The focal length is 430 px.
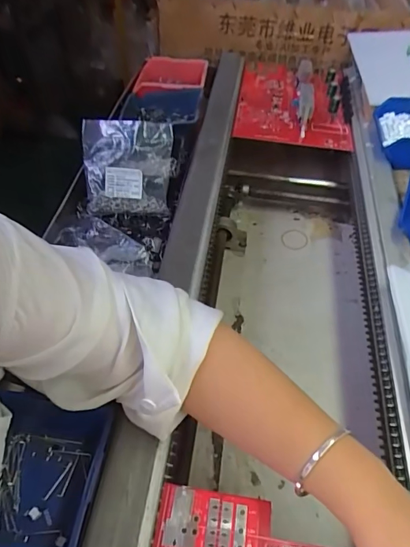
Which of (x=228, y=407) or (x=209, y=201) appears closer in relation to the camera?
(x=228, y=407)

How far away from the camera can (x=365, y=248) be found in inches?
23.12

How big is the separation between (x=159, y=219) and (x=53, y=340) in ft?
1.217

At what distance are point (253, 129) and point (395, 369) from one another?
49.0 centimetres

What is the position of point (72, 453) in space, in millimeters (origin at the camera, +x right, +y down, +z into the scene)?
(-126, 172, 414)

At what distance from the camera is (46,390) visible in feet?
1.241

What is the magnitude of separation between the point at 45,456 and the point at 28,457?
0.016 metres

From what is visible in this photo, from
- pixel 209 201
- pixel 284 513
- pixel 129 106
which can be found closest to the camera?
pixel 284 513

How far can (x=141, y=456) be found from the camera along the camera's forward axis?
0.362 m

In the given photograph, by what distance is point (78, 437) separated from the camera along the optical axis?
0.425 metres

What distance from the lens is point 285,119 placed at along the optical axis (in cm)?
79.7

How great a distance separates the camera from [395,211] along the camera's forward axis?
0.597 metres

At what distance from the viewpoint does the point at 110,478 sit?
1.139 feet

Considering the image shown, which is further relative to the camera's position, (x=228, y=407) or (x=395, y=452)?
(x=395, y=452)

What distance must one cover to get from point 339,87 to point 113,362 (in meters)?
0.771

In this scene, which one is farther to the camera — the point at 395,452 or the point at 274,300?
the point at 274,300

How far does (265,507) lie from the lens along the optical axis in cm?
35.0

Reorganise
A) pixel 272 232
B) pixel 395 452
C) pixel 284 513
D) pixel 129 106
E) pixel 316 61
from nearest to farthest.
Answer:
pixel 395 452 < pixel 284 513 < pixel 272 232 < pixel 129 106 < pixel 316 61

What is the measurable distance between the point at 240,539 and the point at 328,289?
40.0 centimetres

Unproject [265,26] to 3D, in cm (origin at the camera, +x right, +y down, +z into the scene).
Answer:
(13.8, -56.0, 98.4)

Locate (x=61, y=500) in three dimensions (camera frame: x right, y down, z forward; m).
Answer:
(-0.128, 0.202, 0.387)

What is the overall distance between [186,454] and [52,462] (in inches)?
5.92

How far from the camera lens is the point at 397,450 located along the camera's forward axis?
390mm
